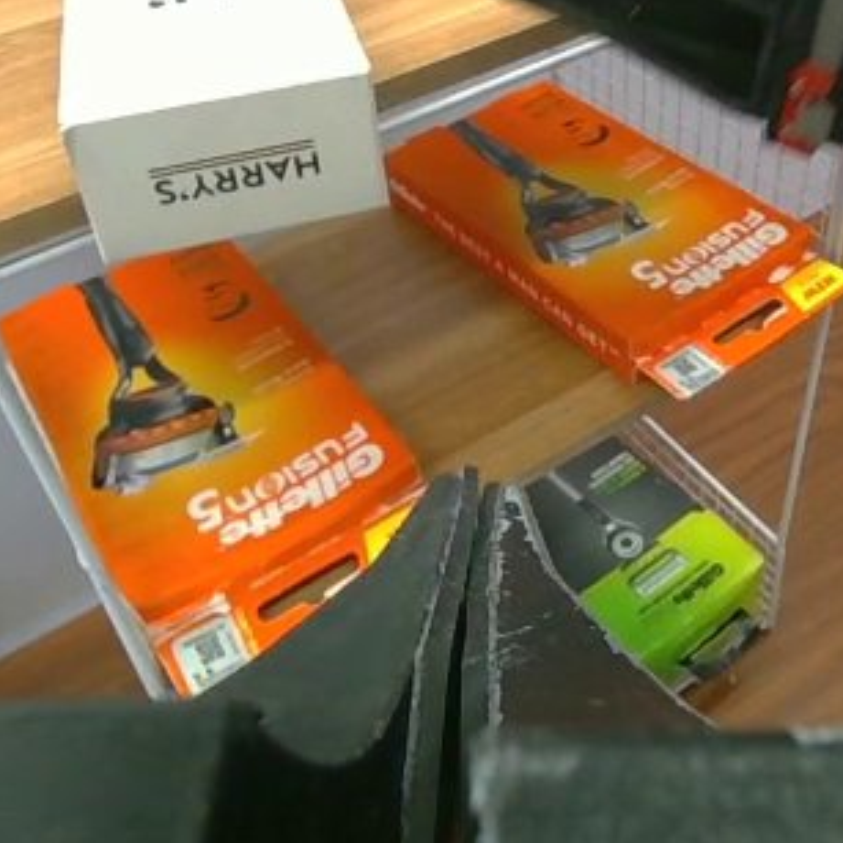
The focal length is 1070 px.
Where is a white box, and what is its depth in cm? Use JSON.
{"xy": [212, 67], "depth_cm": 19.7}
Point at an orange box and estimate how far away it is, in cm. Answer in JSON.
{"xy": [665, 267], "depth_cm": 42.6}
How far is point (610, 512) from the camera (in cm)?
59.4
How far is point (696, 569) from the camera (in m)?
0.564
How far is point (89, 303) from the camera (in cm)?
43.1
